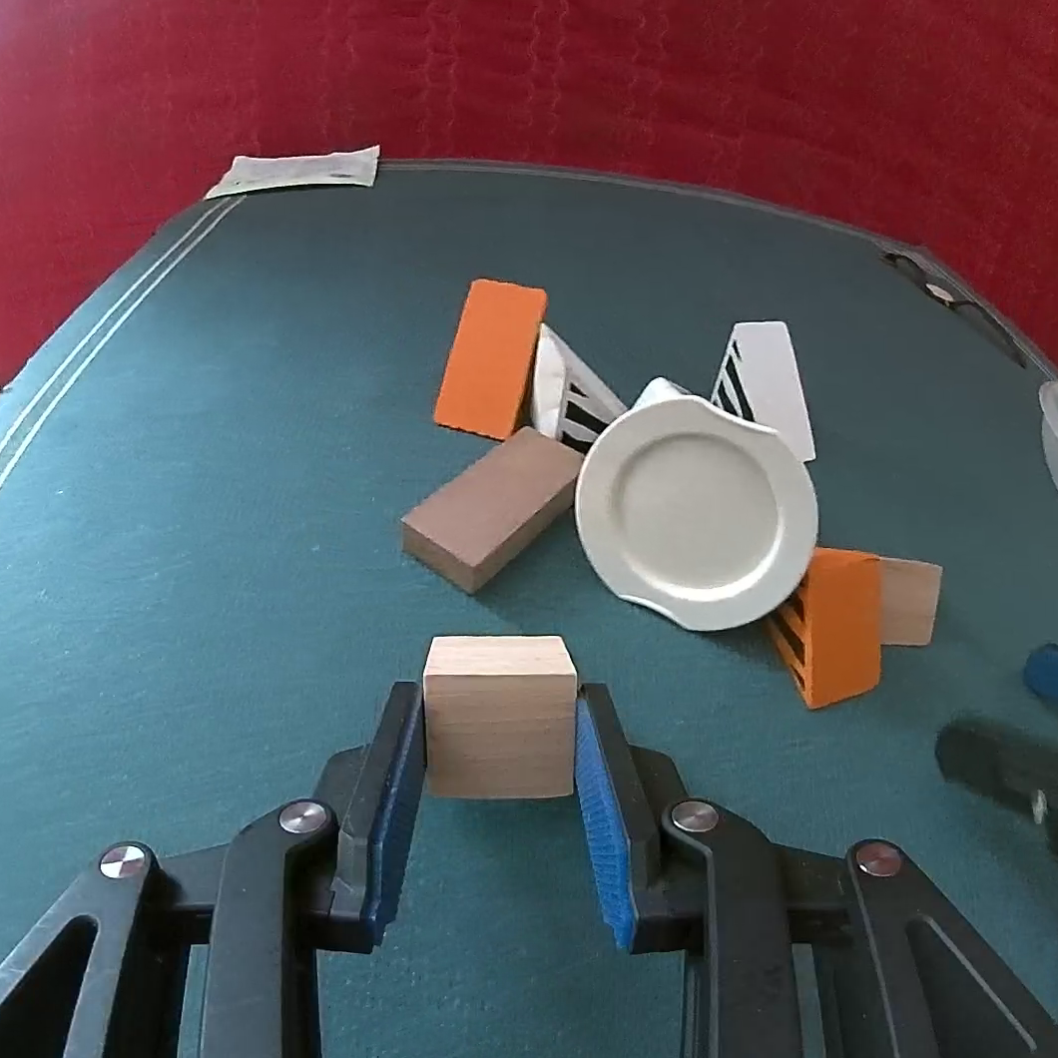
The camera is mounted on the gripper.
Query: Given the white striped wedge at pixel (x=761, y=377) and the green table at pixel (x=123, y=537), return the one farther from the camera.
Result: the white striped wedge
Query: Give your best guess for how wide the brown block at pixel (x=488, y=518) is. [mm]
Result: 30 millimeters
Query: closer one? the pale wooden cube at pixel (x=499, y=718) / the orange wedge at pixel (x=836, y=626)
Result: the pale wooden cube
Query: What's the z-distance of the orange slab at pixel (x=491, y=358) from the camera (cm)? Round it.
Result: 22 centimeters
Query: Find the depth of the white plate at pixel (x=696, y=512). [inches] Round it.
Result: 6 inches
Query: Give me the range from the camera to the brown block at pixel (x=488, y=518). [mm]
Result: 174 millimeters
